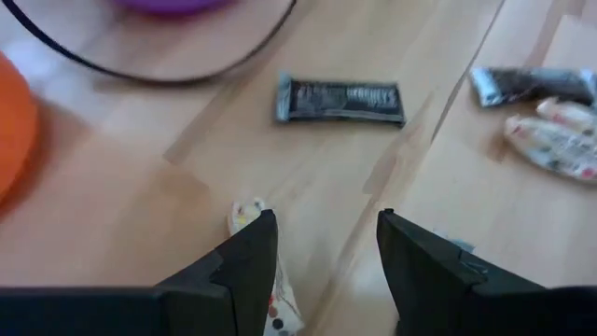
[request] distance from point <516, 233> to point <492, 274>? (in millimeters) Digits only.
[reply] 138
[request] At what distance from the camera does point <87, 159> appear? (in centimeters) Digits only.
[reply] 17.0
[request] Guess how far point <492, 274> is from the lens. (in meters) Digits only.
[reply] 0.062
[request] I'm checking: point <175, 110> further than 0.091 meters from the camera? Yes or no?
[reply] yes
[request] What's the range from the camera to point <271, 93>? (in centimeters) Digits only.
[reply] 19.3
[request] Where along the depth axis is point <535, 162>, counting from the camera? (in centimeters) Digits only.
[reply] 18.7
